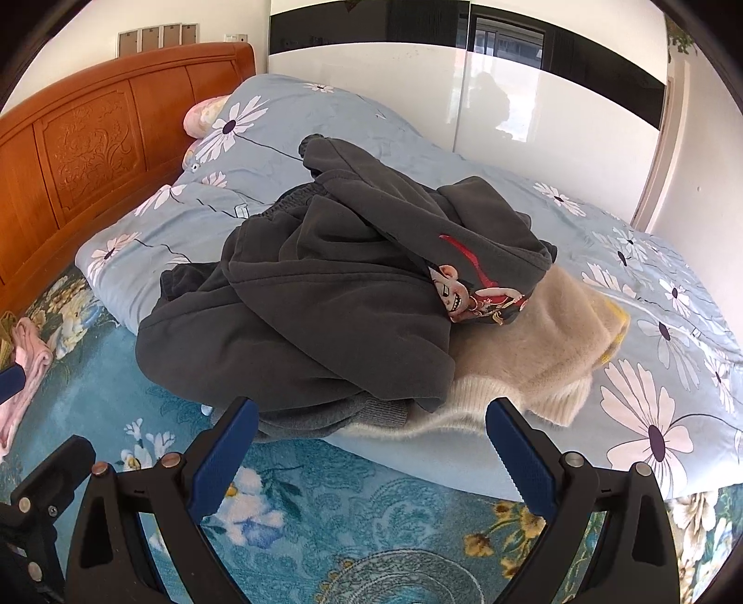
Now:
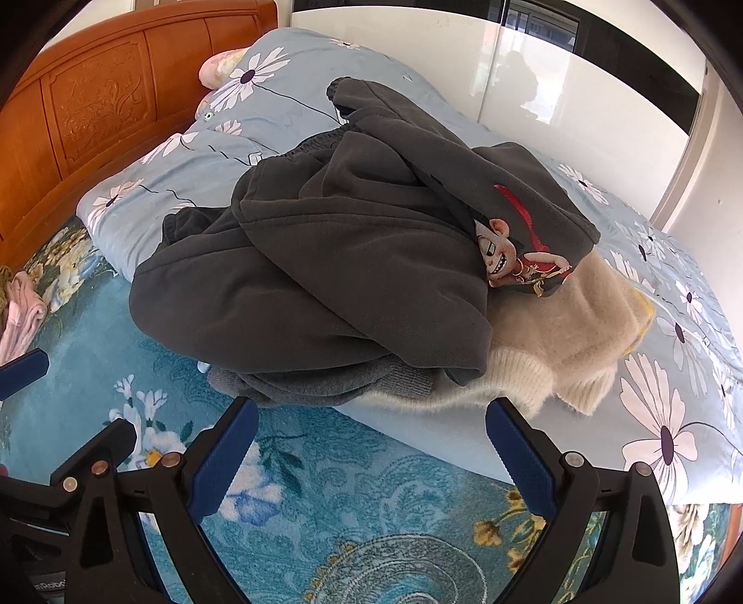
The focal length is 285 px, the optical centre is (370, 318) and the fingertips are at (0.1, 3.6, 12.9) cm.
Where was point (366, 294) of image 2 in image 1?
[338, 342]
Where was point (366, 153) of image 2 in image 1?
[330, 217]
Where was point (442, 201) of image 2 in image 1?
[401, 251]
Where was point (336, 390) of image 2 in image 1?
[321, 424]
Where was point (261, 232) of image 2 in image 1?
[248, 291]
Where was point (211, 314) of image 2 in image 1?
[210, 363]
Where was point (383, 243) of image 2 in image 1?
[351, 297]
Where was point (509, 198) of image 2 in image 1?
[455, 244]
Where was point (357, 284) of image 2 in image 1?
[330, 333]
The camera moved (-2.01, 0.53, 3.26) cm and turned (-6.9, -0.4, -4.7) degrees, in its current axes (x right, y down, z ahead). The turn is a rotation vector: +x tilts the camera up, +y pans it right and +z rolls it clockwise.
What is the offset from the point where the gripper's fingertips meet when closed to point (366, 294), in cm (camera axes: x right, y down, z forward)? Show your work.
Match in image 1: (338, 342)
Lens distortion: small
Without the rotation = (338, 342) rotated by (6.9, 0.4, 4.7) degrees = (340, 305)
Disparity in x = 340 - 366 = -26 px
Pixels from centre = 340 - 370 = -30 px
Depth = (focal length × move right - pixels from centre × move ahead) / disparity = (285 × (-2.01) - (-30) × 3.26) / (-26) = (-572.85 - (-97.8)) / (-26) = -475.05 / (-26) = 18.3 cm
Right of the camera = (x - centre x) × depth / focal length = (366 - 370) × 18.3 / 285 = -0.3 cm
Down from the camera = (y - centre y) × depth / focal length = (294 - 318) × 18.3 / 285 = -1.5 cm
Offset = (right, down, depth) - fingertips = (-0.3, -1.5, 18.3) - (0.1, 3.6, 12.9) = (-0.4, -5.1, 5.4) cm
Between the fingers? no
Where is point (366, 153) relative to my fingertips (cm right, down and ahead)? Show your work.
Match in image 1: (330, 217)
Lens distortion: large, but it mostly cancels out here
Without the rotation = (330, 217) rotated by (6.9, 0.4, 4.7) degrees = (340, 173)
Disparity in x = 340 - 366 = -26 px
Pixels from centre = 340 - 370 = -30 px
Depth = (focal length × move right - pixels from centre × move ahead) / disparity = (285 × (-2.01) - (-30) × 3.26) / (-26) = (-572.85 - (-97.8)) / (-26) = -475.05 / (-26) = 18.3 cm
Right of the camera ≈ -0.3 cm
Down from the camera ≈ -12.1 cm
Offset = (right, down, depth) - fingertips = (-0.3, -12.1, 18.3) - (0.1, 3.6, 12.9) = (-0.4, -15.7, 5.4) cm
Between the fingers? no
